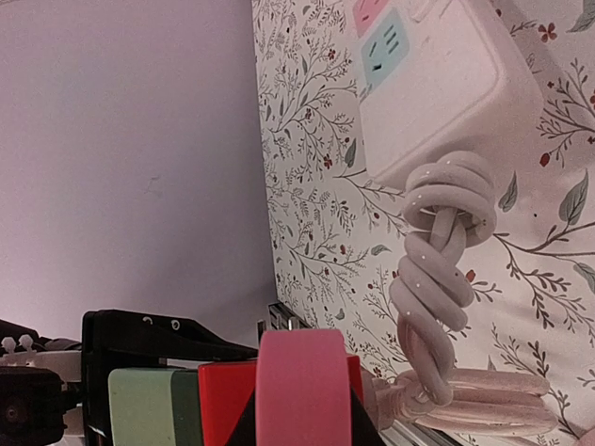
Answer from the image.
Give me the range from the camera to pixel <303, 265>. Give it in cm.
48.3 cm
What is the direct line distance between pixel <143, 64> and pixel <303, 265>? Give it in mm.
478 mm
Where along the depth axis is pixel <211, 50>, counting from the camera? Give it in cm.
56.7 cm
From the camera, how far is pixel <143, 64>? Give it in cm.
51.6 cm
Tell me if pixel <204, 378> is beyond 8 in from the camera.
no
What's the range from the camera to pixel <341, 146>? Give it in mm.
342 mm
